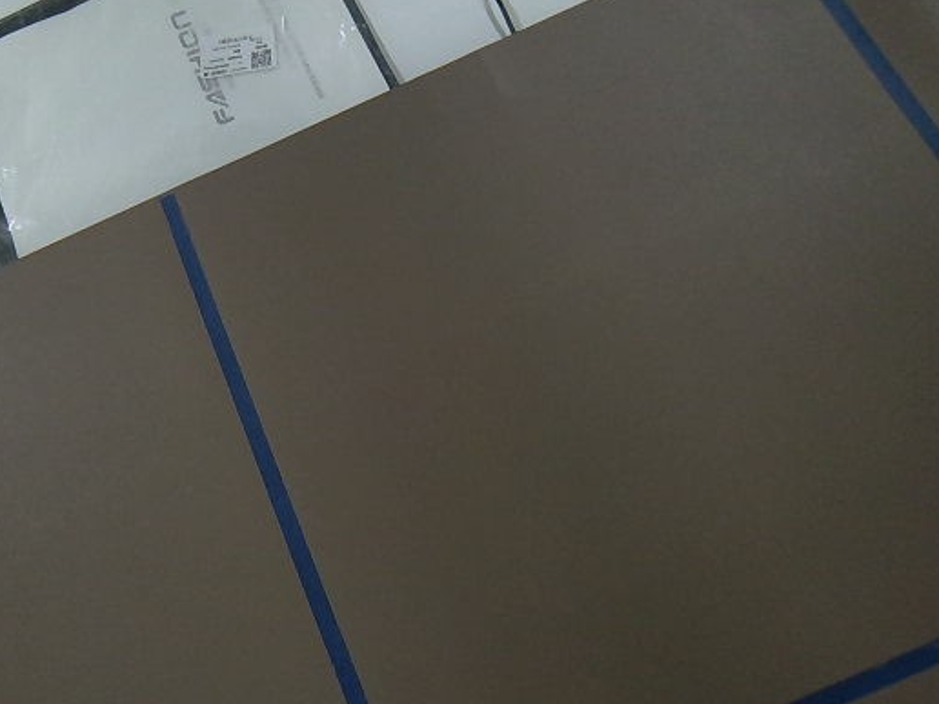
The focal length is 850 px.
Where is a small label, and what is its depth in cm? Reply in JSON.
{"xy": [232, 53], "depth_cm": 66.2}
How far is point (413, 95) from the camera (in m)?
0.51
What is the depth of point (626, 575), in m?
0.42
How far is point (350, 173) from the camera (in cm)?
50.3
